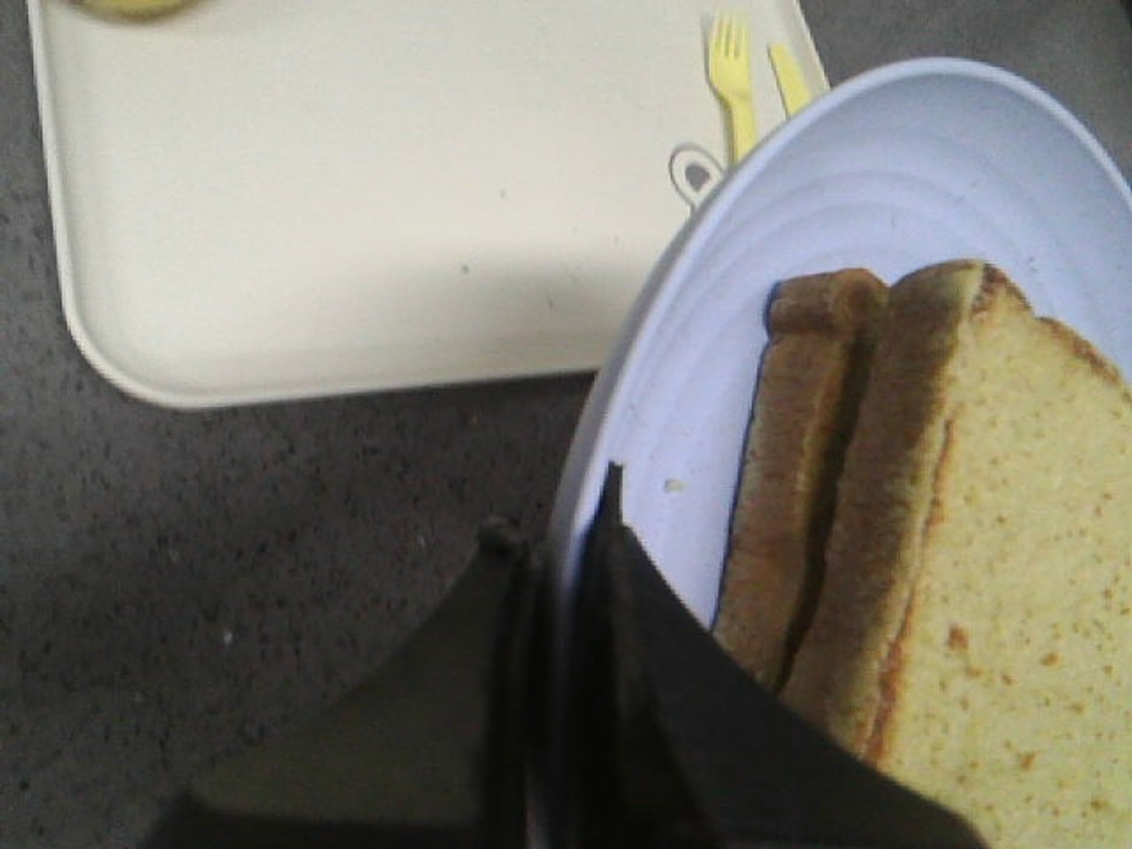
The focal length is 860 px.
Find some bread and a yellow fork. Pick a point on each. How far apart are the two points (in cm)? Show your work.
Bread: at (823, 317), depth ≈ 17.8 cm
Yellow fork: at (729, 52), depth ≈ 47.4 cm
Gap in the image plane ≈ 17.1 cm
Depth gap = 47.4 - 17.8 = 29.6 cm
Straight-line distance = √(gap in the image plane² + depth gap²) = √(17.1² + 29.6²) = 34.2 cm
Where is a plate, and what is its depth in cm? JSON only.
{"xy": [929, 160], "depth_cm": 19.5}
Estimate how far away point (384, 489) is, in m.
0.290
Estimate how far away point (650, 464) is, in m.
0.168
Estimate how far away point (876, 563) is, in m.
0.157
